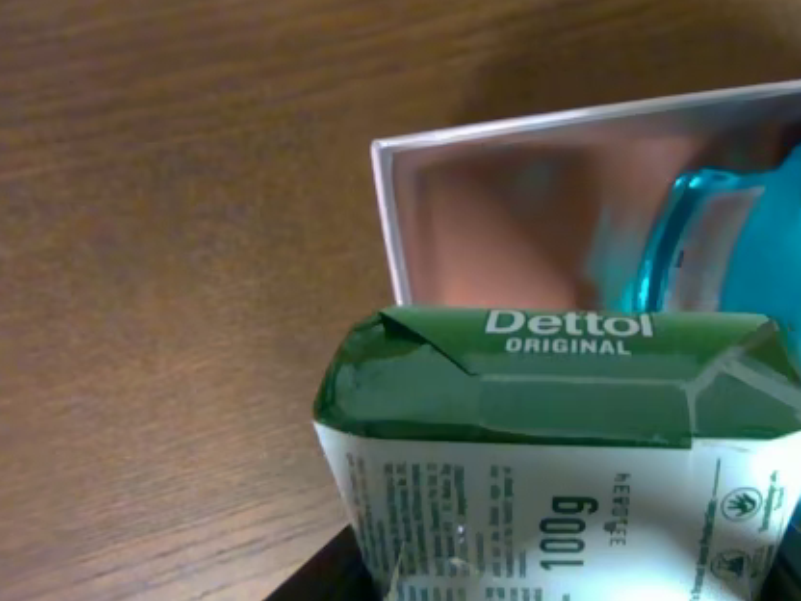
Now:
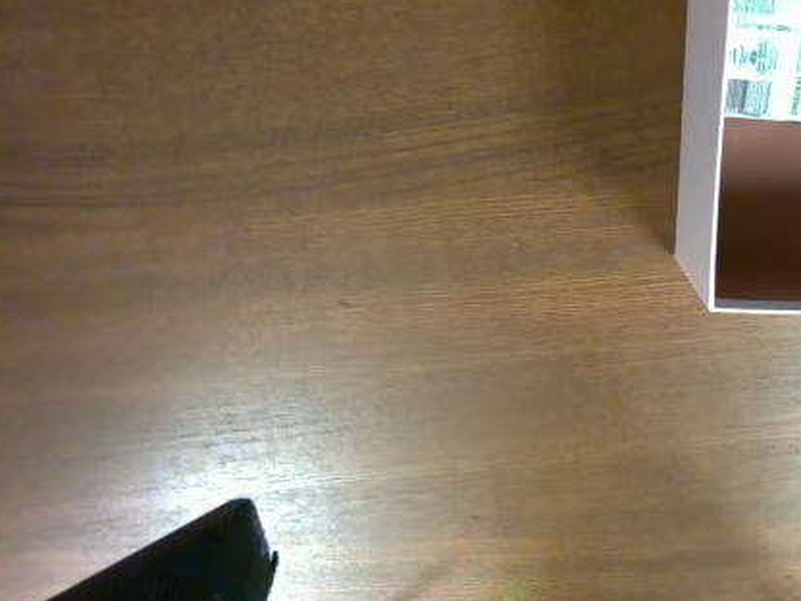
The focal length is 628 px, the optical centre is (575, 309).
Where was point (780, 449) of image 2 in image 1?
out of view
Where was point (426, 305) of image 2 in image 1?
out of view
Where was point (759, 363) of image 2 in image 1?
out of view
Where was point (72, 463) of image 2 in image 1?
out of view
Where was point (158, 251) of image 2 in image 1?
out of view
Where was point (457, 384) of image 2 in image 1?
out of view
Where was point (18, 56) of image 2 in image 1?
out of view
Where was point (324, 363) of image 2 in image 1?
out of view
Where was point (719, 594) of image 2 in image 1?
out of view
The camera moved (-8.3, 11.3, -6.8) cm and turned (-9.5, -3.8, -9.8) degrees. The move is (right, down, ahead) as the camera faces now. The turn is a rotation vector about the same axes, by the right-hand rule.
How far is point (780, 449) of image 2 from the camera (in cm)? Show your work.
Match in image 1: out of view, so can't triangulate
Estimated depth ≈ 38.2 cm
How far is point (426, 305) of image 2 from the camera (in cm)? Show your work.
Match in image 1: out of view, so can't triangulate
Estimated depth ≈ 35.5 cm
